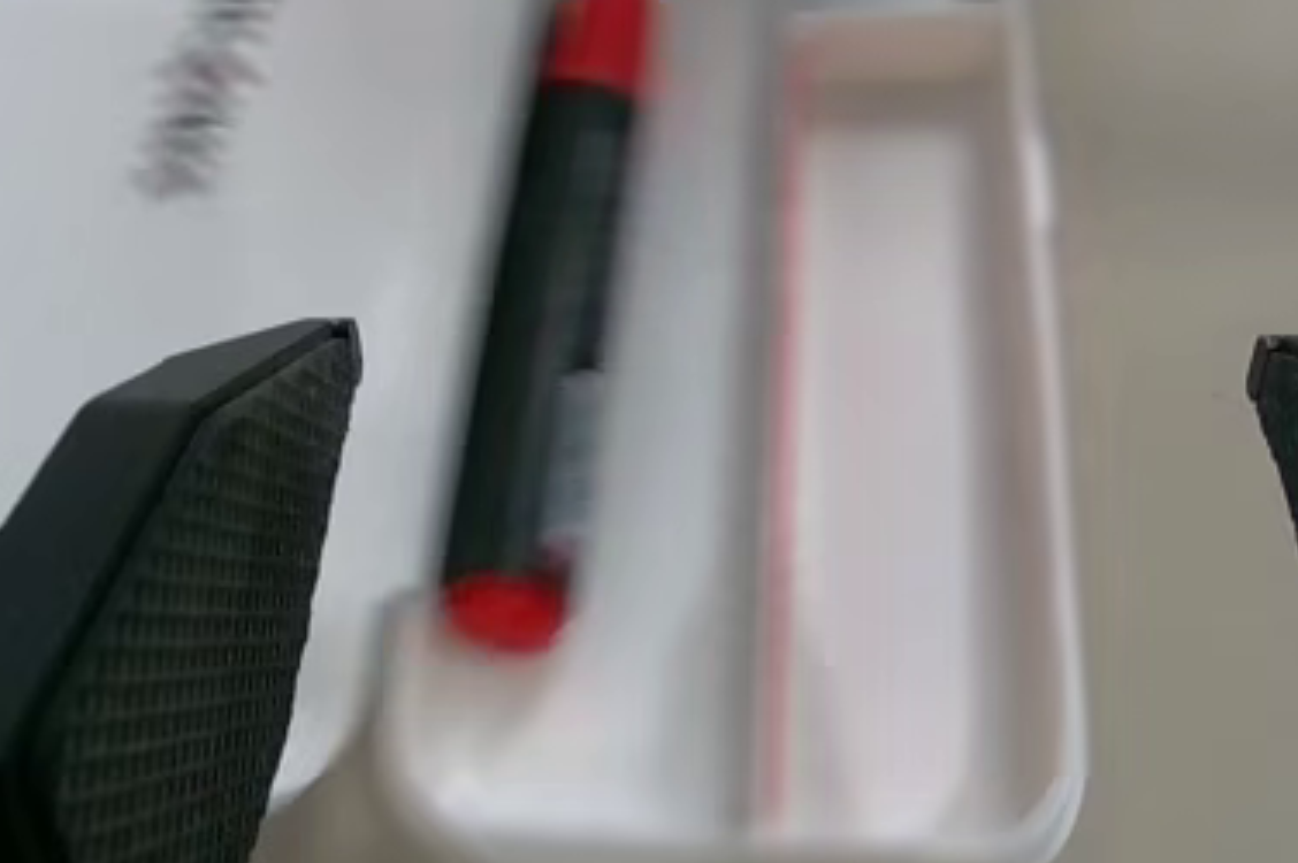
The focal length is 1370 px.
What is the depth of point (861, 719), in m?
0.18
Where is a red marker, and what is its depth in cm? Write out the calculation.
Location: (533, 409)
Endpoints: (492, 299), (604, 318)
Span in pixels = √((604 - 492)² + (318 - 299)²) = 114 px
True span ≈ 1.7 cm
Distance from the camera = focal length × true span / span in pixels = 1370 × 1.7 / 114 = 20.4 cm
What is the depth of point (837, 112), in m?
0.23
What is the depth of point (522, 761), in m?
0.18
